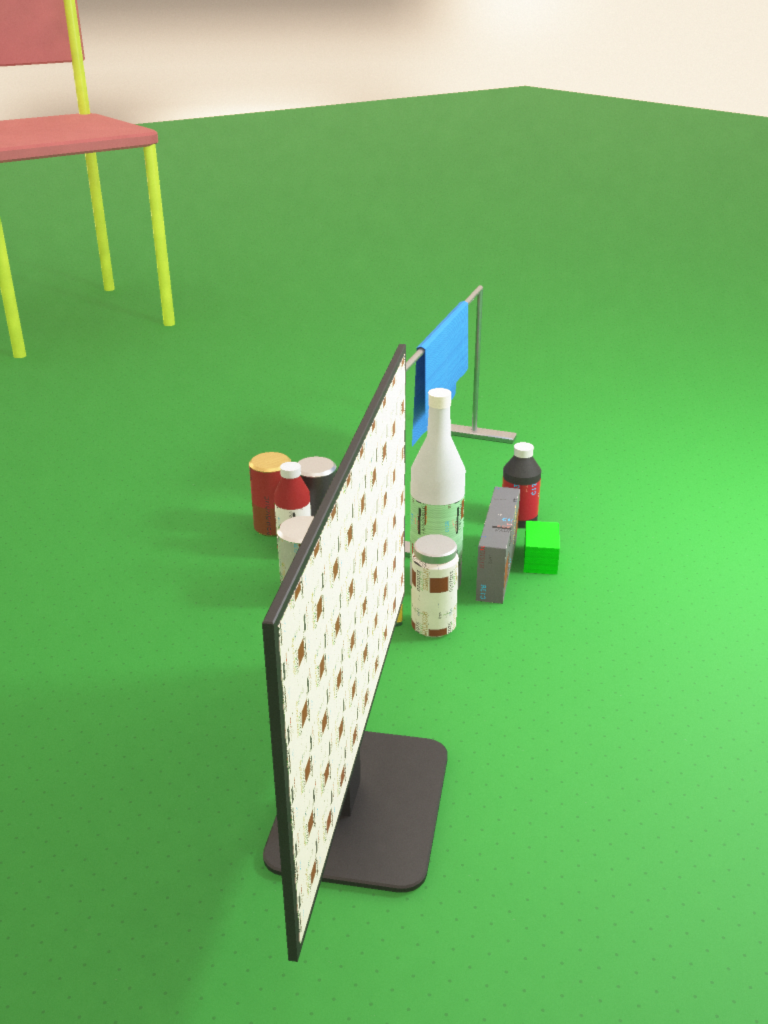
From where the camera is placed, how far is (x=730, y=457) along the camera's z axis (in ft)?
6.078

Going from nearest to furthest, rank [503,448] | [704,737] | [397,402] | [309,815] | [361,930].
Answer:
1. [309,815]
2. [361,930]
3. [397,402]
4. [704,737]
5. [503,448]

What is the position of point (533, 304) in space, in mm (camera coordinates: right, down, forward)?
(397, -550, 2665)

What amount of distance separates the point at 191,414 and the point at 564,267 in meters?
1.419

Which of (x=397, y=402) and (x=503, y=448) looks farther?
(x=503, y=448)

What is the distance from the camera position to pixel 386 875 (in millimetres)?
1004

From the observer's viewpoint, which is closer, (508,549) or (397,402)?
(397,402)

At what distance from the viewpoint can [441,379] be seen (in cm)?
161.2

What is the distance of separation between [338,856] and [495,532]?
1.834ft

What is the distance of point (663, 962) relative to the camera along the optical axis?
3.042ft

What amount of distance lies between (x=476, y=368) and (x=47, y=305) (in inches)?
53.98

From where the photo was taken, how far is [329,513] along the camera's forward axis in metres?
0.797

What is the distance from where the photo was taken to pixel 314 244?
127.10 inches

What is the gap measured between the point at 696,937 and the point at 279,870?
40.8 cm

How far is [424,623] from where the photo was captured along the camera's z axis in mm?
1355

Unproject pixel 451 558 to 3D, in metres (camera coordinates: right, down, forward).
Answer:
(0.088, 0.061, 1.314)

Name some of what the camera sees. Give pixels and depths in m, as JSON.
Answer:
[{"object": "box", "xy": [497, 545], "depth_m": 1.402}, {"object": "bottle", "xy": [438, 481], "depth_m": 1.368}]

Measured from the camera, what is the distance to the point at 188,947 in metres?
0.944
